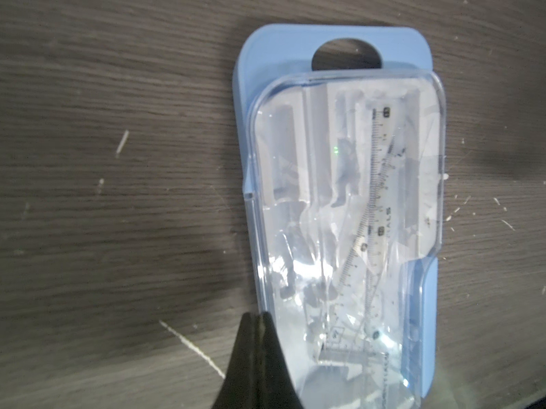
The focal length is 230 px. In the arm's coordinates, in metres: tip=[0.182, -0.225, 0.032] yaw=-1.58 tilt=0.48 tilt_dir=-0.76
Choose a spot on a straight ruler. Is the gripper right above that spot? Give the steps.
Straight ruler: pixel (375, 198)
Where the gripper would land: (236, 303)
Offset right in the picture ≈ 0.059 m
Offset up in the picture ≈ 0.049 m
Picture right, in the arm's axes = (cos(yaw), sin(yaw)) = (cos(-1.58), sin(-1.58)) = (-0.009, -1.000)
Picture up, in the arm's axes = (-sin(yaw), cos(yaw)) = (1.000, -0.009)
Move = offset right × picture right + offset up × picture up = 0.059 × (-0.009, -1.000) + 0.049 × (1.000, -0.009) = (0.048, -0.059) m
New position = tip + move = (0.182, -0.225) + (0.048, -0.059) = (0.230, -0.284) m
Distance to move = √(0.048² + (-0.059)²) = 0.076 m
Lined up (within 0.02 m)? 0.076 ≥ 0.02, so no
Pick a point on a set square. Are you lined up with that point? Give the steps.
Set square: pixel (355, 255)
Where the gripper would land: (236, 303)
Offset right in the picture ≈ 0.049 m
Offset up in the picture ≈ 0.025 m
Picture right, in the arm's axes = (cos(yaw), sin(yaw)) = (cos(-1.58), sin(-1.58)) = (-0.009, -1.000)
Picture up, in the arm's axes = (-sin(yaw), cos(yaw)) = (1.000, -0.009)
Move = offset right × picture right + offset up × picture up = 0.049 × (-0.009, -1.000) + 0.025 × (1.000, -0.009) = (0.025, -0.049) m
New position = tip + move = (0.182, -0.225) + (0.025, -0.049) = (0.207, -0.274) m
Distance to move = √(0.025² + (-0.049)²) = 0.055 m
Lined up (within 0.02 m)? 0.055 ≥ 0.02, so no
